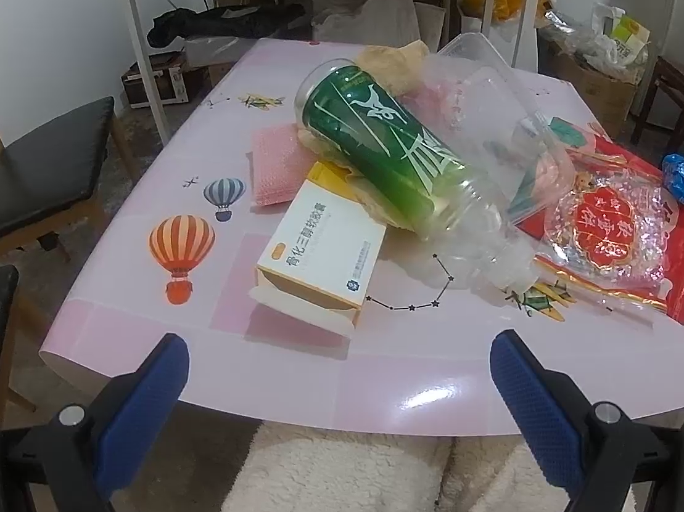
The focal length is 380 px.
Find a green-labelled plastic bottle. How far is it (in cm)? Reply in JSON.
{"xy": [388, 149], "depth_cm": 28.5}
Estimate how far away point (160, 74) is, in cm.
149.4
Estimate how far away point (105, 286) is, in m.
0.276
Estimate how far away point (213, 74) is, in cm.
116.1
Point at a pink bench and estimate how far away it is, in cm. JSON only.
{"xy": [401, 365], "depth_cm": 23.6}
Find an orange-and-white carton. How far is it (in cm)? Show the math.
Pixel: (321, 260)
Edge pixels: (276, 229), (374, 267)
Size in the image = √((374 − 276)² + (267 − 229)²) = 105 px
Physical size ≈ 7.3 cm
Distance from the camera = focal length × physical size ÷ size in the image = 380 × 7.3 ÷ 105 = 26.4 cm
